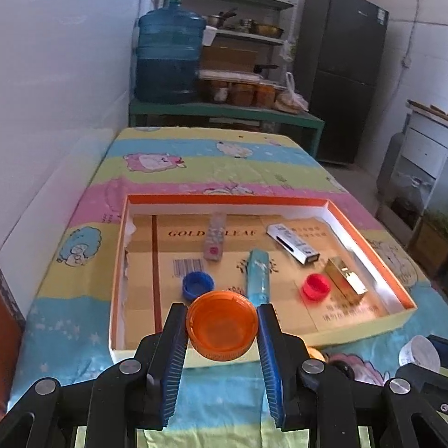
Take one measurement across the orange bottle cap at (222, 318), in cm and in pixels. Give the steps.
True size ≈ 3.2 cm
Endpoints: (222, 290), (222, 362)
Size in the image = 362 − 290 = 72 px
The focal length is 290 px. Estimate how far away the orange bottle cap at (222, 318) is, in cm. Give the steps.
Distance = focal length × true size / size in the image = 290 × 3.2 / 72 = 12.9 cm
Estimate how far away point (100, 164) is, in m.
0.54
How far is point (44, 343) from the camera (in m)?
0.20
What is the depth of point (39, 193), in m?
0.26
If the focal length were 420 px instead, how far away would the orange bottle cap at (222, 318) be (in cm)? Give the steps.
Distance = focal length × true size / size in the image = 420 × 3.2 / 72 = 18.7 cm
